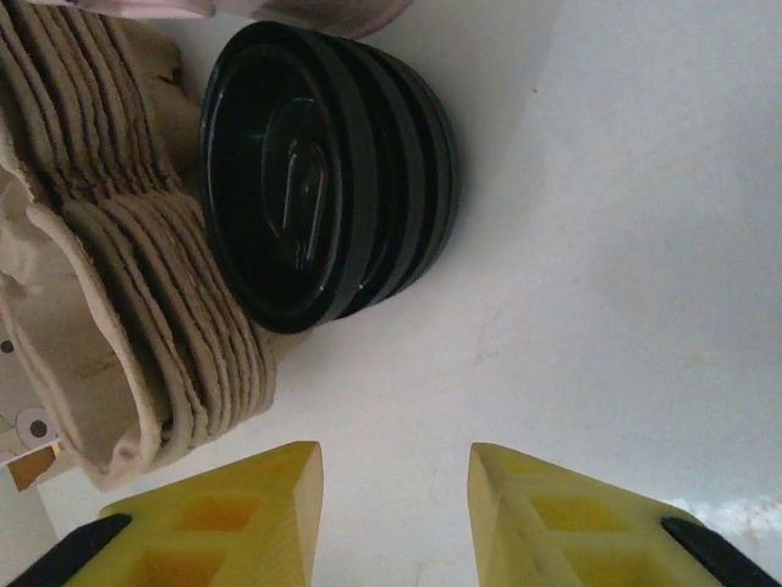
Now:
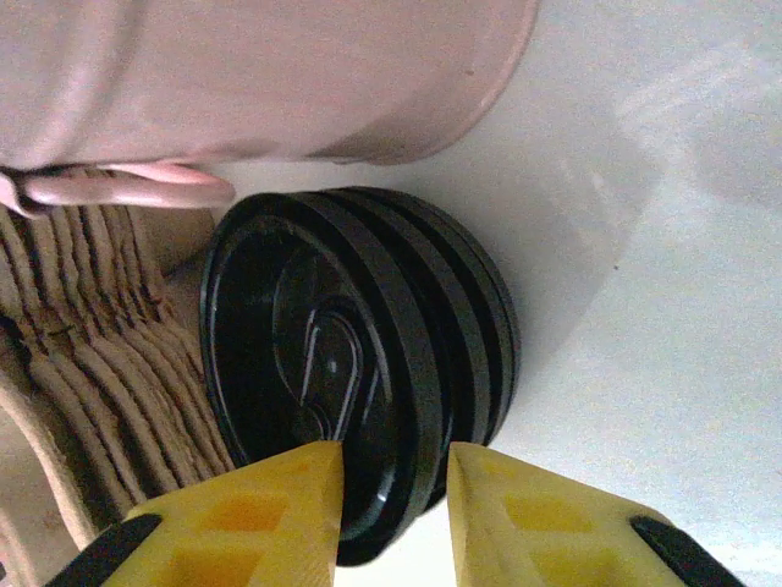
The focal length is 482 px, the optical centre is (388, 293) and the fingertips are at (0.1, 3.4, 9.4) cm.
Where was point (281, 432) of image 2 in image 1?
[268, 254]
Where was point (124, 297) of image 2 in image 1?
[137, 169]
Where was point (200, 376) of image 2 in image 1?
[203, 228]
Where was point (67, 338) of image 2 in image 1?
[92, 193]
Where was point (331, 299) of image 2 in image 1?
[309, 130]
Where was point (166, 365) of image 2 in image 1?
[174, 215]
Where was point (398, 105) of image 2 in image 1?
out of view
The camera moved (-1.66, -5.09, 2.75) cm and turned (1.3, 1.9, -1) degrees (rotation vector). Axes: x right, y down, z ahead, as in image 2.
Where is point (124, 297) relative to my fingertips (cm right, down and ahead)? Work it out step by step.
In image 1: (137, 169)
Lens distortion: small
Without the rotation = (137, 169) rotated by (-1.3, -1.9, 1) degrees = (120, 174)
Parallax in y = 174 - 297 = -123 px
Pixels from centre = 174 - 293 = -119 px
Depth = (focal length × move down - pixels from centre × move ahead) / parallax = (482 × (-5.09) - (-119) × 2.75) / (-123) = (-2453.38 - (-327.25)) / (-123) = -2126.13 / (-123) = 17.3 cm
Right of the camera = (x - centre x) × depth / focal length = (124 - 388) × 17.3 / 482 = -9.5 cm
Down from the camera = (y - centre y) × depth / focal length = (297 - 293) × 17.3 / 482 = 0.1 cm
From the fingertips = (right, down, depth) - fingertips = (-9.5, 0.1, 17.3) - (0.1, 3.4, 9.4) = (-9.6, -3.3, 7.9) cm
Would the fingertips close on that exact spot? no
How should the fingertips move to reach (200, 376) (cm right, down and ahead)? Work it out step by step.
In image 1: (203, 228)
Lens distortion: small
Without the rotation = (203, 228) rotated by (-1.3, -1.9, 1) degrees = (186, 235)
Parallax in y = 235 - 376 = -141 px
Pixels from centre = 235 - 293 = -58 px
Depth = (focal length × move down - pixels from centre × move ahead) / parallax = (482 × (-5.09) - (-58) × 2.75) / (-141) = (-2453.38 - (-159.5)) / (-141) = -2293.88 / (-141) = 16.3 cm
Right of the camera = (x - centre x) × depth / focal length = (200 - 388) × 16.3 / 482 = -6.4 cm
Down from the camera = (y - centre y) × depth / focal length = (376 - 293) × 16.3 / 482 = 2.8 cm
From the fingertips = (right, down, depth) - fingertips = (-6.4, 2.8, 16.3) - (0.1, 3.4, 9.4) = (-6.5, -0.6, 6.9) cm
Would the fingertips close on that exact spot? no
